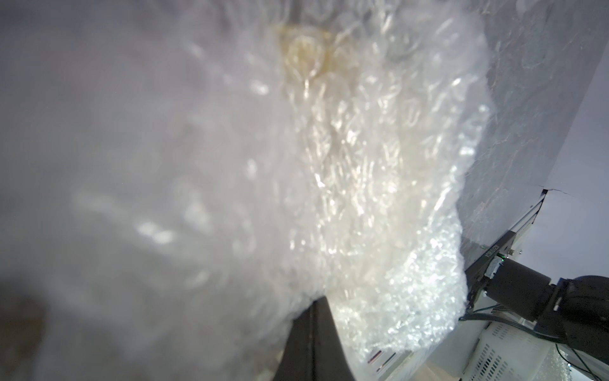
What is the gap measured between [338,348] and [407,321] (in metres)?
0.067

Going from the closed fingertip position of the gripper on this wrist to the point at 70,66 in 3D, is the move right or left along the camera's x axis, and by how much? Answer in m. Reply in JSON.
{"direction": "left", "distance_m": 0.046}

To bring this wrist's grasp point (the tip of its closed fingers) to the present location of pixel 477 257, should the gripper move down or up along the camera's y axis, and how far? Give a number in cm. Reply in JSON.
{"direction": "down", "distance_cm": 3.9}

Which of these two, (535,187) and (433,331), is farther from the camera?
(535,187)

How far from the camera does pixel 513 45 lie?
0.486ft

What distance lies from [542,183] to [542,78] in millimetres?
329

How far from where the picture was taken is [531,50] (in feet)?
0.553

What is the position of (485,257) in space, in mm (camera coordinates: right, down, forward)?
(255, 91, 299)

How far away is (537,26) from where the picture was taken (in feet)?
0.526

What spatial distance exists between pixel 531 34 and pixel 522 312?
310 millimetres

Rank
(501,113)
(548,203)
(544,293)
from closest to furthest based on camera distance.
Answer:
(501,113)
(544,293)
(548,203)

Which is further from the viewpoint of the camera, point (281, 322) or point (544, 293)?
point (544, 293)

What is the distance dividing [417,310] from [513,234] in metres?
0.373

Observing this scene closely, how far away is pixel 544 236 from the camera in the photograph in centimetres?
48.6

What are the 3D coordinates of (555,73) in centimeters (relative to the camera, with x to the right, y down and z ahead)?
(26.7, -11.4, 22.6)

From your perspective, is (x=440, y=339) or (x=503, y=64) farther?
(x=503, y=64)

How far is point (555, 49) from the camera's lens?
19.9cm

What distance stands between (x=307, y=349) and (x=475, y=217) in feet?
0.791

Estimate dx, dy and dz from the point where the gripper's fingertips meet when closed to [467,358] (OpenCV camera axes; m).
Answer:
(0.425, 0.367, 0.460)

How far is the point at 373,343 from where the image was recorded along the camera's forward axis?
109mm

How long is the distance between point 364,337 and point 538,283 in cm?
32.0

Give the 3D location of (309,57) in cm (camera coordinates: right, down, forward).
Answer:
(0.1, -3.3, 5.7)

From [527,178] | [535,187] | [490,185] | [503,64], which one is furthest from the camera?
[535,187]

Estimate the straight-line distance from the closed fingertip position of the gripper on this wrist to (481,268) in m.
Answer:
0.310

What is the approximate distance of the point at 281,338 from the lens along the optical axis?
0.085 m

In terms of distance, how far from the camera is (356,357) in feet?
0.352

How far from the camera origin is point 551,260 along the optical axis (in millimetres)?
482
